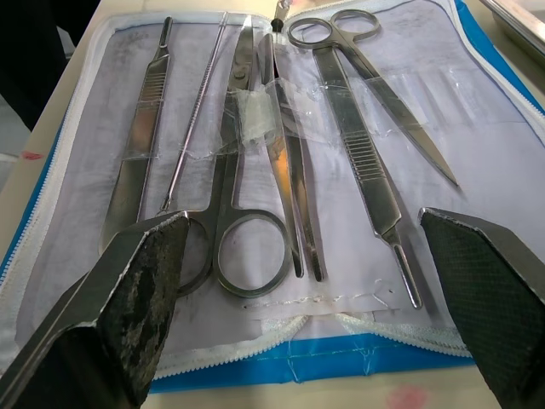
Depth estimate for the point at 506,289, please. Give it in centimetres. 6.2 centimetres.
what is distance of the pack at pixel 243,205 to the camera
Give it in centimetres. 10.6 centimetres.
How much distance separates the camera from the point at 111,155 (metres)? 0.116 metres.
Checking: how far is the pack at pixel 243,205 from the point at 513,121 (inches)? 3.8 inches.
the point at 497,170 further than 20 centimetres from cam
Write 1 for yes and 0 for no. 0
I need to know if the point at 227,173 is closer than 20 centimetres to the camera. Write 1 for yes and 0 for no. 1
